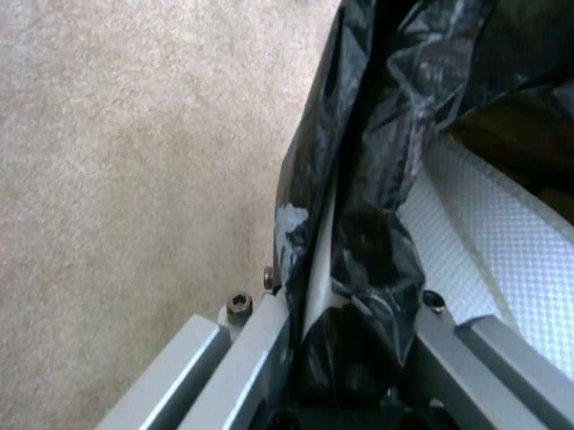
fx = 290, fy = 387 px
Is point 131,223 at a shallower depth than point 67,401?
no
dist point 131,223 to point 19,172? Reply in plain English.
Best guess: 10.2 cm.
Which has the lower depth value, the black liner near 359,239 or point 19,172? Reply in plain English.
The black liner near 359,239 sits closer.
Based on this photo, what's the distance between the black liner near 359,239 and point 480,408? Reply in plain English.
roughly 4.0 cm
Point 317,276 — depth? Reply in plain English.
I'd estimate 8.7 cm.
